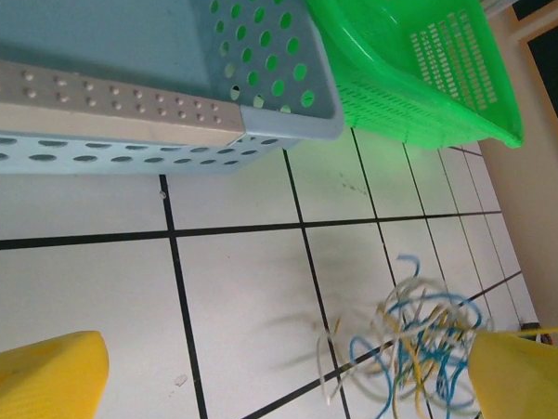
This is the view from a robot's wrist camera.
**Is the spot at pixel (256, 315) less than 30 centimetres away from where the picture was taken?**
yep

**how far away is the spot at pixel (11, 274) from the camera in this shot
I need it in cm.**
13.8

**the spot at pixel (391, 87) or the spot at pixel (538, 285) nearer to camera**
spot at pixel (391, 87)

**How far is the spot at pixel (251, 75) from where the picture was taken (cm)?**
20.9

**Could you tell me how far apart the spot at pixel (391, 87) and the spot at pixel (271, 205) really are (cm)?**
10.1

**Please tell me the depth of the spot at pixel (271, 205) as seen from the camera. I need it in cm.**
24.3

